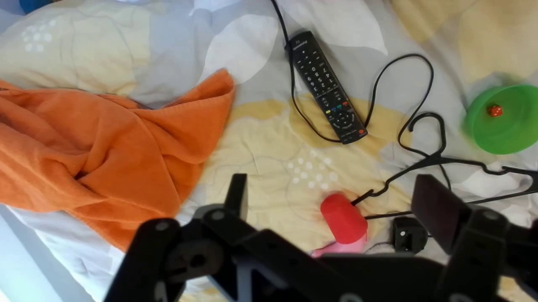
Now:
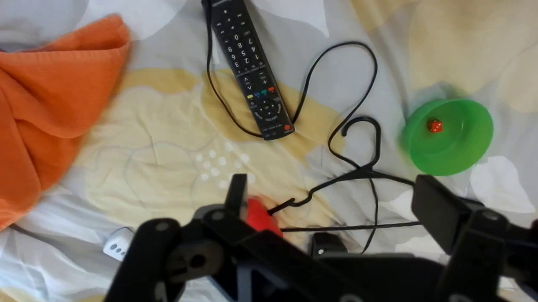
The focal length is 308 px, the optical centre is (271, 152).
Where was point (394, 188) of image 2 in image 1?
[464, 170]
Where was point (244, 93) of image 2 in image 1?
[323, 109]
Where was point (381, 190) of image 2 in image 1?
[452, 173]
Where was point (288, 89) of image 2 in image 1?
[359, 101]
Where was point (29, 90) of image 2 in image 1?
[170, 133]
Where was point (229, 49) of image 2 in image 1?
[308, 78]
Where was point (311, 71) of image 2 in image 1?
[376, 84]
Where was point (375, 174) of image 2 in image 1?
[444, 160]
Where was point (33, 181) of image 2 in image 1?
[176, 198]
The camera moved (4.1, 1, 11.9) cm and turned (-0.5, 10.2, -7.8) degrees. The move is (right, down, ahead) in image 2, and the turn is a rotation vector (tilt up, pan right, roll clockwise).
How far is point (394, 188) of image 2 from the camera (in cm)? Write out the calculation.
In image 1: (464, 170)
Lens distortion: small
With the camera's turn undone = (464, 170) rotated by (0.5, -10.2, 7.8) degrees = (391, 186)
Parallax in x = 391 - 394 = -3 px, too small to triangulate
Depth by eye: about 51.4 cm
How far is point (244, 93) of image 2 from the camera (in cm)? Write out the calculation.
In image 1: (323, 109)
Lens distortion: small
With the camera's turn undone = (323, 109) rotated by (0.5, -10.2, 7.8) degrees = (273, 111)
Parallax in x = 273 - 244 = 29 px
Pixels from centre = 273 - 271 = 2 px
Depth = (focal length * move right - pixels from centre * move ahead) / parallax = (308 * 4.1 - 2 * 11.9) / 29 = (1262.8 - 23.8) / 29 = 1239 / 29 = 42.7 cm
